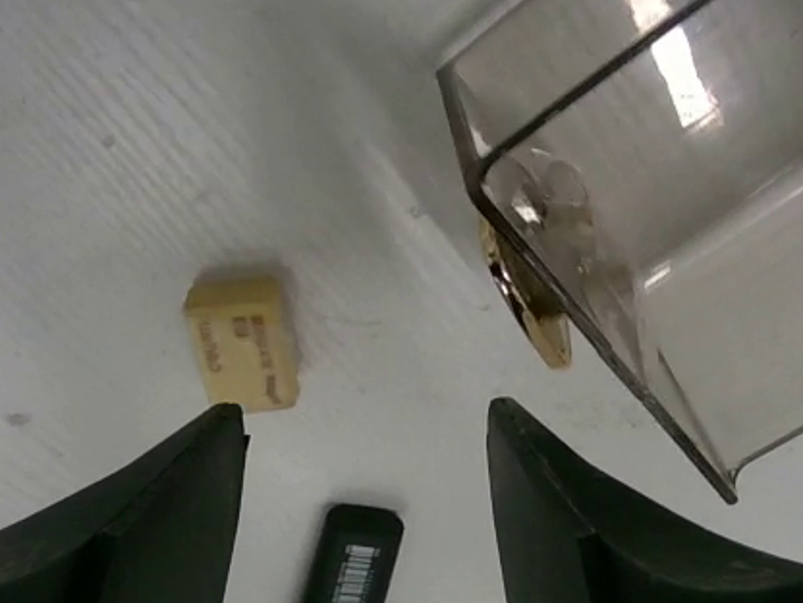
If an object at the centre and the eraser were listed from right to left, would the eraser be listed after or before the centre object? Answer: after
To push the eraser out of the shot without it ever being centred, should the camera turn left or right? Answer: right
